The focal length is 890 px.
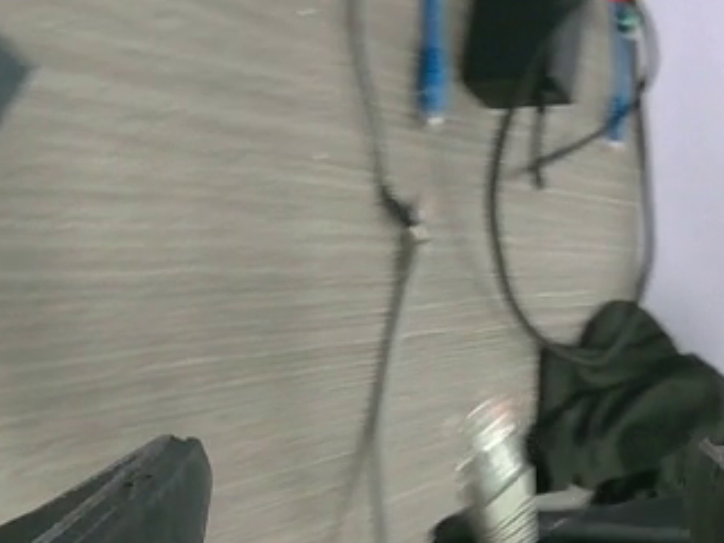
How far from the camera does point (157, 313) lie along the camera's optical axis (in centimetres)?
34.4

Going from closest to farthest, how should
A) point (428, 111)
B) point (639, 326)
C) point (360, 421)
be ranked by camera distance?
point (360, 421), point (428, 111), point (639, 326)

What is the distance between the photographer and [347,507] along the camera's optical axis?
0.426 metres

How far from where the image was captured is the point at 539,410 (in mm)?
586

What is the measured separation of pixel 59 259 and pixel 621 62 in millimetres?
514

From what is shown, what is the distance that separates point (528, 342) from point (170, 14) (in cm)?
32.1

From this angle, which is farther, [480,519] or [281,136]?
[281,136]

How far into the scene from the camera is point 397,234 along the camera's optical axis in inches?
18.33

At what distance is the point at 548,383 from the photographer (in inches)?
23.15

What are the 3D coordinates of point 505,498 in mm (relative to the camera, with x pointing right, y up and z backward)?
(32, -51, -194)

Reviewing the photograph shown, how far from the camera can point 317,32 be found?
42.2cm

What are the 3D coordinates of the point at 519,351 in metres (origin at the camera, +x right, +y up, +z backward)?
(0.103, -0.052, -0.569)

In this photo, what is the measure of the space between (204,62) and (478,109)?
0.696ft

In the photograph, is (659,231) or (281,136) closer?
(281,136)

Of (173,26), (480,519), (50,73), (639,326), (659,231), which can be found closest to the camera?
(480,519)

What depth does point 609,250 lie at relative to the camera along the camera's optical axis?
2.260ft

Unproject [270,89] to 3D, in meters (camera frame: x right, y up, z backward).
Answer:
(-0.038, 0.077, -0.397)

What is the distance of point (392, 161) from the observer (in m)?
0.464

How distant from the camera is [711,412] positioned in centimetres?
63.4

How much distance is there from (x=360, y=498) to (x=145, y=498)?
0.326 meters

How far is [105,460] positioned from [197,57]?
0.159 m

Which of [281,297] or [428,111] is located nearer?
[281,297]

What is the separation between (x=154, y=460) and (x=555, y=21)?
41.4cm
